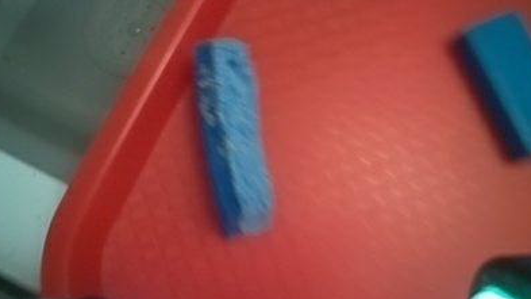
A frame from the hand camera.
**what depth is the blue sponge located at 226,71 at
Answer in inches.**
6.6 inches.

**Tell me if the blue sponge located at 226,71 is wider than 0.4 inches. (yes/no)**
Yes.

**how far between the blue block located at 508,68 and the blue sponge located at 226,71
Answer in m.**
0.119 metres.

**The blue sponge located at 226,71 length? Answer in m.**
0.074 metres.

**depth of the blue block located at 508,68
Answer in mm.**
188 millimetres.

